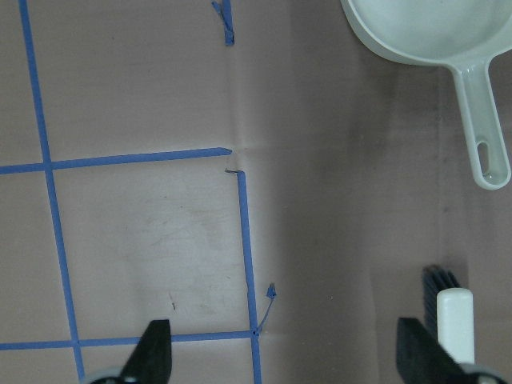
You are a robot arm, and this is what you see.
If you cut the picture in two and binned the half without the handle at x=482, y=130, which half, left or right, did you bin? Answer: left
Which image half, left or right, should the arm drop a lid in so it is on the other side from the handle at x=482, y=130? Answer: left
